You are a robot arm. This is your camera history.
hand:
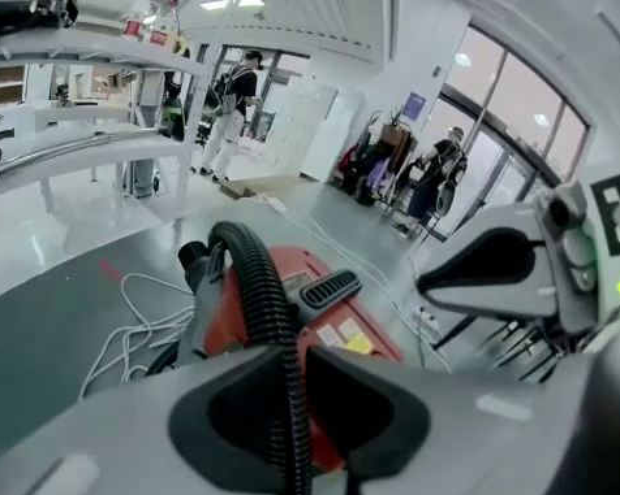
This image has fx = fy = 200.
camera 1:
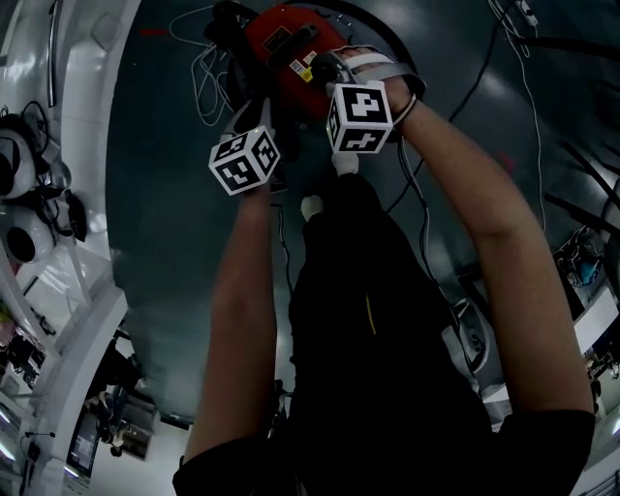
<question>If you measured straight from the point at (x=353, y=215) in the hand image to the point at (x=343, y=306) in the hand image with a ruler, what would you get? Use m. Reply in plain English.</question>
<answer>Straight-line distance, the point at (x=353, y=215) in the hand image to the point at (x=343, y=306) in the hand image: 2.28 m.</answer>
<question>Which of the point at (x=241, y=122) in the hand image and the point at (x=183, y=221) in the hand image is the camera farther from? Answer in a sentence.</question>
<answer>Of the pair the point at (x=241, y=122) in the hand image and the point at (x=183, y=221) in the hand image, the one farther out is the point at (x=241, y=122) in the hand image.</answer>
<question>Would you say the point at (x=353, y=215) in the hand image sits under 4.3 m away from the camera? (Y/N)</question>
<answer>Y.</answer>
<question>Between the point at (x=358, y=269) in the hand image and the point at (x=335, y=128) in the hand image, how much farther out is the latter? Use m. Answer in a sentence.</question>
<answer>The distance from the camera to the point at (x=335, y=128) in the hand image exceeds that to the point at (x=358, y=269) in the hand image by 1.78 m.</answer>
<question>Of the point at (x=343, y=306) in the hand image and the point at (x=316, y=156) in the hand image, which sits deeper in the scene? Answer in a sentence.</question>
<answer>Between the point at (x=343, y=306) in the hand image and the point at (x=316, y=156) in the hand image, the one lying at greater depth is the point at (x=316, y=156) in the hand image.</answer>
